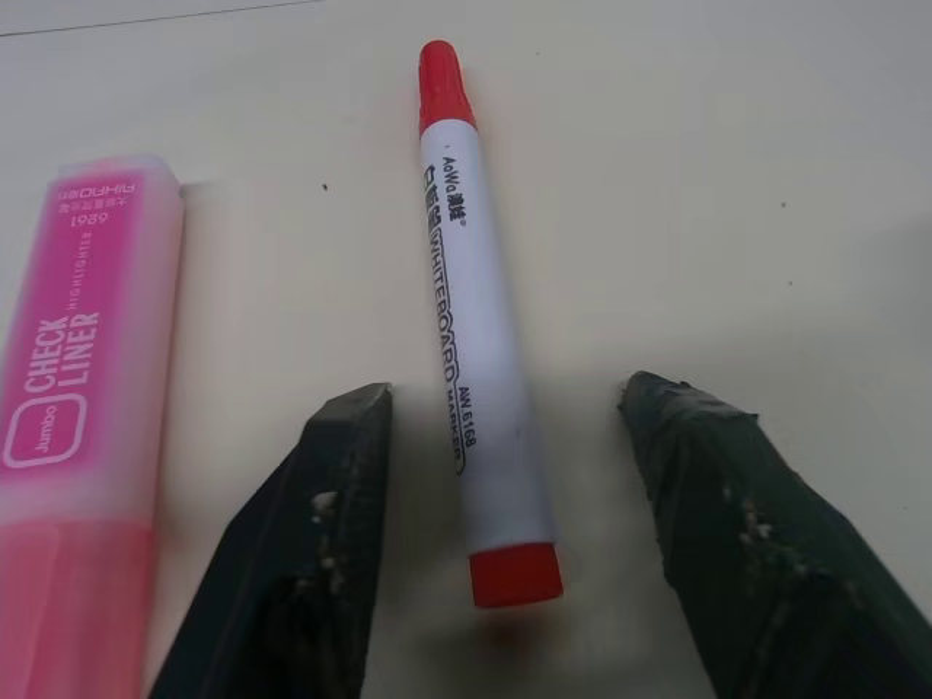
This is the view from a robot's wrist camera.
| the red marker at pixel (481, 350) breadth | 1.4 cm. |
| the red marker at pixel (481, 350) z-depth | 9.9 cm. |
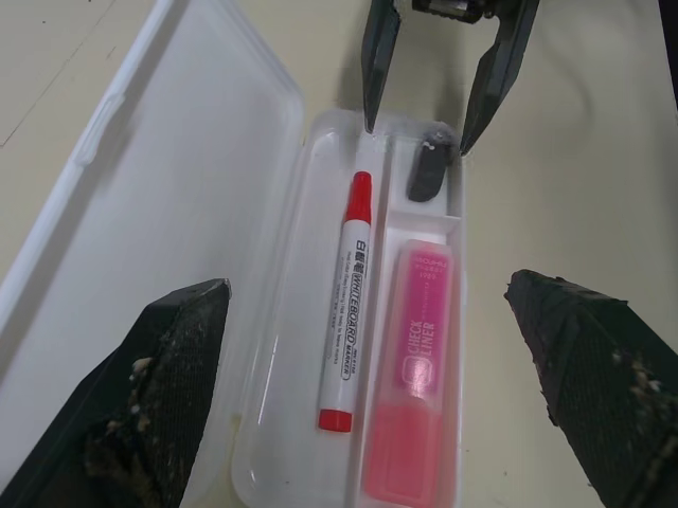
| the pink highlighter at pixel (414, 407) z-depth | 16.7 cm. |
